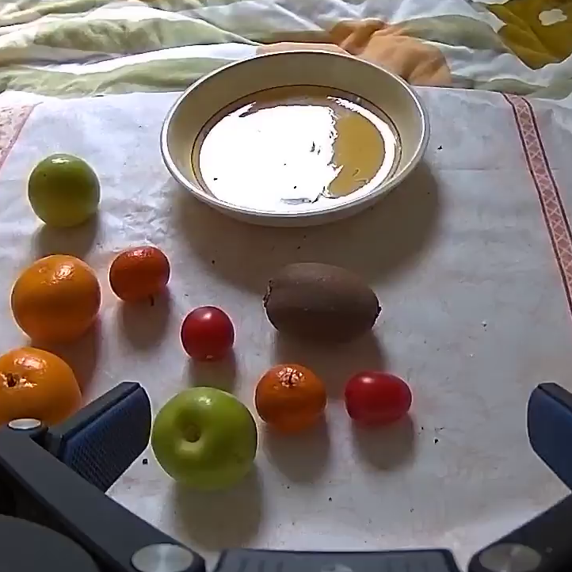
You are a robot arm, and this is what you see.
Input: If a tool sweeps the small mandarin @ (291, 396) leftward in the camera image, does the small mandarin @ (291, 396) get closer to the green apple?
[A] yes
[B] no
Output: [A] yes
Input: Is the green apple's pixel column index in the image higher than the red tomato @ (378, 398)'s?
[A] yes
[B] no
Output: [B] no
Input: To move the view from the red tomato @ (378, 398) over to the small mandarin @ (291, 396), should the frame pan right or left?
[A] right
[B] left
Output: [B] left
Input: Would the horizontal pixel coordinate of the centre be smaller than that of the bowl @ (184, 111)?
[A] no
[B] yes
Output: [A] no
